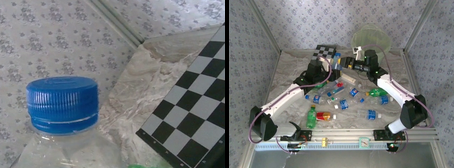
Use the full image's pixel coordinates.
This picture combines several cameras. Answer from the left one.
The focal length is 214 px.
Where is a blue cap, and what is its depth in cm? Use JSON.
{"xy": [61, 105], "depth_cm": 8.8}
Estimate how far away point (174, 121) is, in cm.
41.2
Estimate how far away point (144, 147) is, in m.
0.493
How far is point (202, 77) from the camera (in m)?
0.416
